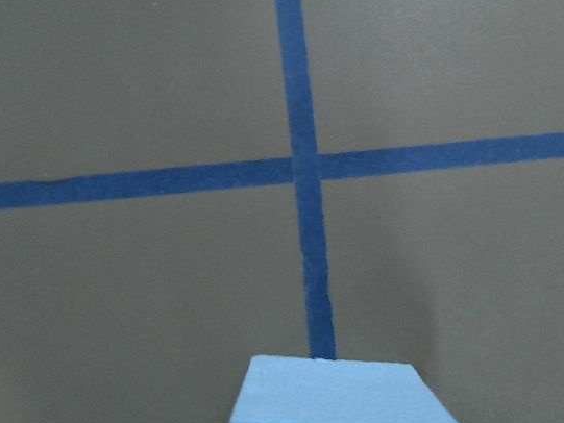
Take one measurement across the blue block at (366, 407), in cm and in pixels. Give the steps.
Physical size: about 5.7 cm
Opposite edges: (235, 407), (443, 407)
Size in pixels = 443 - 235 = 208 px
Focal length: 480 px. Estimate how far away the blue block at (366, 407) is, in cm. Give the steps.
Depth = focal length * physical size / size in pixels = 480 * 5.7 / 208 = 13.2 cm
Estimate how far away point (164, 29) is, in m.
0.184
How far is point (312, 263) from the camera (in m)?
0.182
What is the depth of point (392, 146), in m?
0.184
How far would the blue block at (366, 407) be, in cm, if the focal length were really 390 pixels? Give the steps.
Depth = focal length * physical size / size in pixels = 390 * 5.7 / 208 = 10.7 cm
